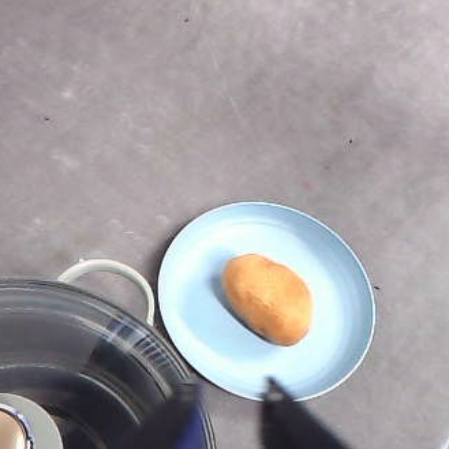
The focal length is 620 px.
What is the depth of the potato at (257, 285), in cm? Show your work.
Actual size ≈ 9.2 cm
Edge pixels: (231, 259), (305, 333)
Size in pixels = √((305 − 231)² + (333 − 259)²) = 105 px
Depth = focal length × actual size / size in pixels = 620 × 9.2 / 105 = 54.3 cm
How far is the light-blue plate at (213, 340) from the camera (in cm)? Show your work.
Actual size ≈ 19.7 cm
Edge pixels: (160, 300), (373, 300)
Size in pixels = 373 − 160 = 213 px
Depth = focal length × actual size / size in pixels = 620 × 19.7 / 213 = 57.3 cm
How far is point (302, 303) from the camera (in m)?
0.530
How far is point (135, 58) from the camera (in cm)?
68.9
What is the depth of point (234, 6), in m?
0.761
